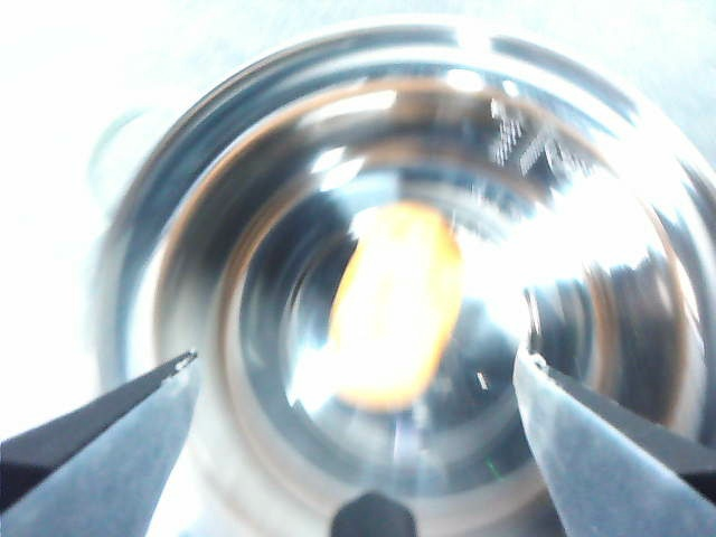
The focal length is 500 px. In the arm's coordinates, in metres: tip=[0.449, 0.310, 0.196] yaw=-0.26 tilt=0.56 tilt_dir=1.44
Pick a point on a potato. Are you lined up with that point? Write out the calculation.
Potato: at (394, 308)
Going straight down, the gripper lands at: (380, 364)
Gap right in the image ≈ 0.005 m
Gap up in the image ≈ 0.026 m
Image right, in the arm's axes = (cos(yaw), sin(yaw)) = (cos(-0.26), sin(-0.26)) = (0.966, -0.257)
Image up, in the arm's axes = (-sin(yaw), cos(yaw)) = (0.257, 0.966)
Move = gap right * image right + gap up * image up = 0.005 * (0.966, -0.257) + 0.026 * (0.257, 0.966) = (0.012, 0.024) m
New position = tip + move = (0.449, 0.310) + (0.012, 0.024) = (0.461, 0.334) m
Length of the move = sqrt(0.012^2 + 0.024^2) = 0.027 m
Lined up (within 0.02 m)? 0.027 >= 0.02, so no
